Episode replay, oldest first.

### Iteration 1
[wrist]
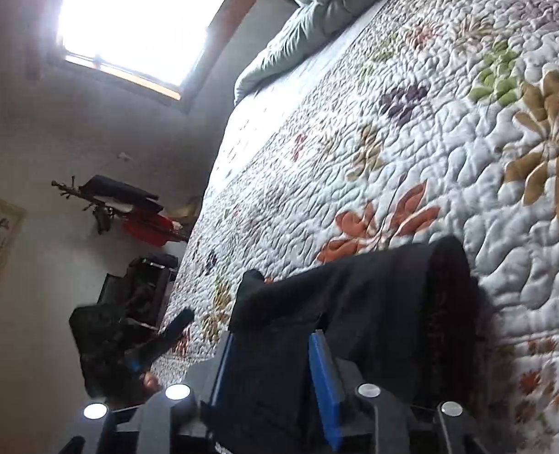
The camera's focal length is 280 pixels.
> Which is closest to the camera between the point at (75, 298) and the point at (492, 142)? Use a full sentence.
From the camera's viewpoint, the closer of the point at (75, 298) and the point at (492, 142) is the point at (492, 142).
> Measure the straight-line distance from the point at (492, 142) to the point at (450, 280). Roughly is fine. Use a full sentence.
The point at (492, 142) and the point at (450, 280) are 0.1 m apart.
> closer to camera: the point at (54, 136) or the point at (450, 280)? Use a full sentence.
Of the two, the point at (54, 136) and the point at (450, 280), the one nearest the camera is the point at (450, 280).
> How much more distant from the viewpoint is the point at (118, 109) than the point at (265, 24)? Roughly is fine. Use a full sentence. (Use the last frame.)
The depth of the point at (118, 109) minus the depth of the point at (265, 24) comes out to 0.6 m.

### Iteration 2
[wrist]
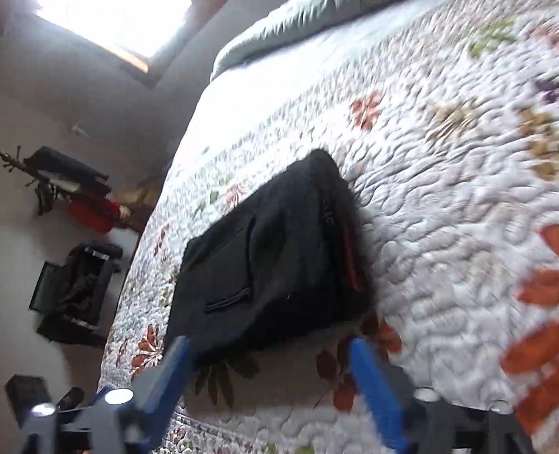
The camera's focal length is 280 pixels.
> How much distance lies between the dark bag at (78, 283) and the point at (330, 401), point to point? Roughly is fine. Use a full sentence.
The distance of the dark bag at (78, 283) from the point at (330, 401) is about 2.0 m.
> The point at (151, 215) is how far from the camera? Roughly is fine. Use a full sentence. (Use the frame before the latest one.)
Measured from the camera, the point at (151, 215) is 2.4 m away.
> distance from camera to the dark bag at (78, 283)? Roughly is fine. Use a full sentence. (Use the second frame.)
The z-distance from the camera to the dark bag at (78, 283) is 1.5 m.
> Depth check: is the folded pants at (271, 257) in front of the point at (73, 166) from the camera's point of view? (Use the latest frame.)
yes
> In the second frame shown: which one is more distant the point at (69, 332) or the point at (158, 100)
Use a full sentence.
Between the point at (69, 332) and the point at (158, 100), the more distant from the lens is the point at (158, 100).
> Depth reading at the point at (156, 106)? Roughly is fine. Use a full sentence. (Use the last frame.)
The point at (156, 106) has a depth from the camera of 2.1 m.
